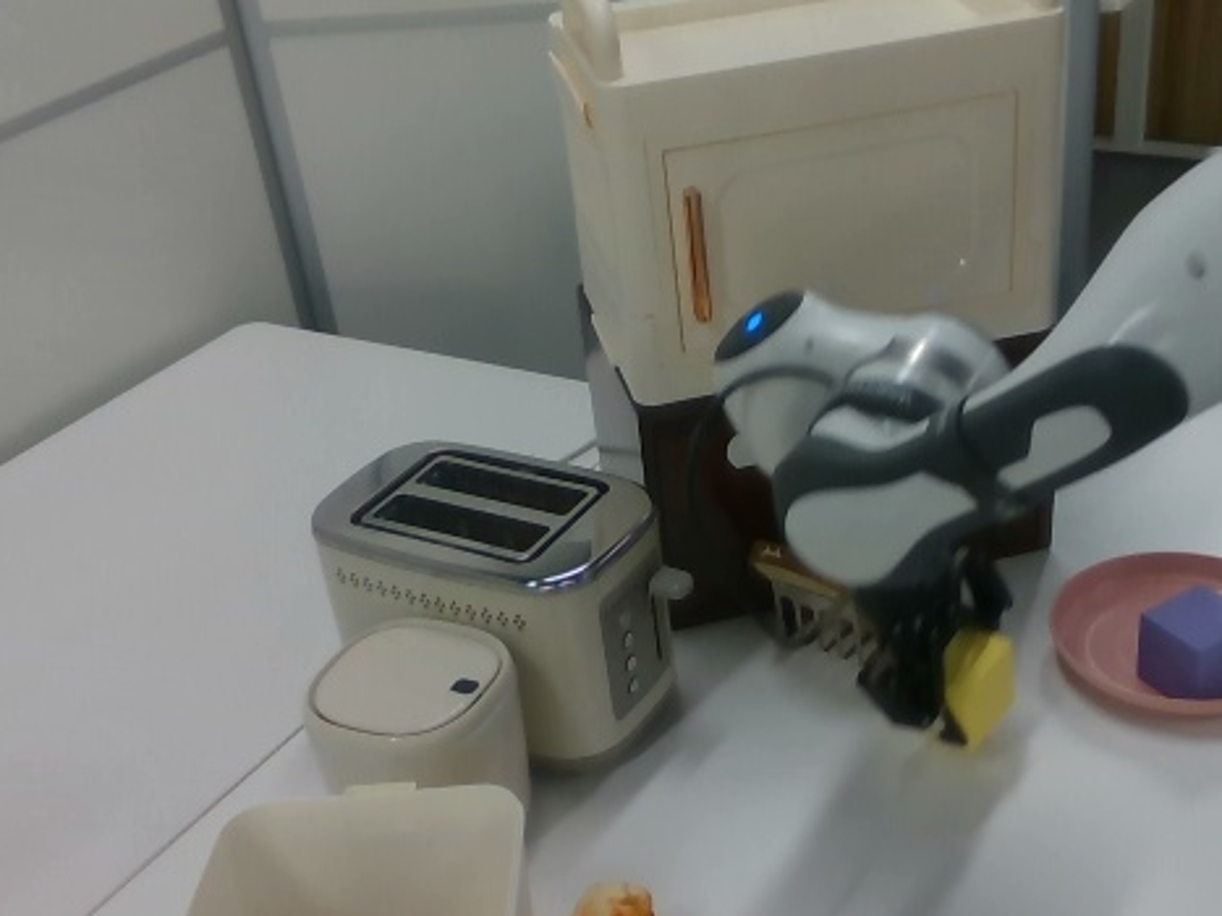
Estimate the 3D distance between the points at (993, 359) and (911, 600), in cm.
19.2
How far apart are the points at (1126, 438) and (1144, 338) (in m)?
0.050
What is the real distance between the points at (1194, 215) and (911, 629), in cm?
41.4
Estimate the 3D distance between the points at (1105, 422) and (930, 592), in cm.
30.5
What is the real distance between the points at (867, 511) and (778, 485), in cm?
6.5
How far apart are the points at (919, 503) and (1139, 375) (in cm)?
14.2
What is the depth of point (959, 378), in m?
0.904
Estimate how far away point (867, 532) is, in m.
0.856
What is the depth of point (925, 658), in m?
1.083
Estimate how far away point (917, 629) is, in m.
1.075
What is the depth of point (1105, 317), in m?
0.748
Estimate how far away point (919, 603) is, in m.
1.045
